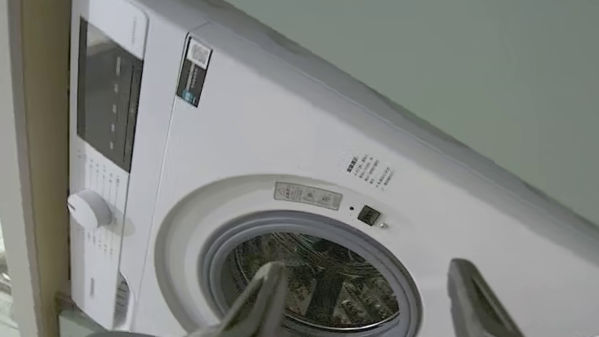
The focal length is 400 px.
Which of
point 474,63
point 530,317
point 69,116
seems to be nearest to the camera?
point 474,63

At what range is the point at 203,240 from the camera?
0.58 metres

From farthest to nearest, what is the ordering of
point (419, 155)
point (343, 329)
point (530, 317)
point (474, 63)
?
point (343, 329) > point (530, 317) > point (419, 155) > point (474, 63)

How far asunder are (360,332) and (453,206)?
0.33 m

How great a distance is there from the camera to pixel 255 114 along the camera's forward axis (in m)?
0.44

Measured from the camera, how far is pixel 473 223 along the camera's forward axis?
433mm

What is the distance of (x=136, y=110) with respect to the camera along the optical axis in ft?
1.58

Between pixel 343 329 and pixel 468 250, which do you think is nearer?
pixel 468 250

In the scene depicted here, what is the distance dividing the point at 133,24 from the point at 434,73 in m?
0.30

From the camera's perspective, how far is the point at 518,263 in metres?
0.44

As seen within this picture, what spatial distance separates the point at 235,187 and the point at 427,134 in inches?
9.45

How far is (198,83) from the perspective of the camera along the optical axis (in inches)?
17.27

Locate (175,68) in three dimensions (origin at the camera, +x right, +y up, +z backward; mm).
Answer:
(-123, 99, -439)

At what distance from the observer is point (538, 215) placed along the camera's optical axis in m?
0.42

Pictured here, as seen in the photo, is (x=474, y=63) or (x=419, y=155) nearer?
(x=474, y=63)

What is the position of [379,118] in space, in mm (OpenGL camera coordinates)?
(85, 53, -425)

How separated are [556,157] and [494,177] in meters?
0.07

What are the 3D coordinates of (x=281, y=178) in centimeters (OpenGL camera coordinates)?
(-1.9, -1.2, -49.1)

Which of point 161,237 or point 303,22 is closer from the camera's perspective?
point 303,22

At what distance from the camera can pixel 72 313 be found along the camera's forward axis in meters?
0.76

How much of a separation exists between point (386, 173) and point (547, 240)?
7.98 inches

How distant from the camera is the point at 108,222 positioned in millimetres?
586

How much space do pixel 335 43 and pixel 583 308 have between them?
0.44m
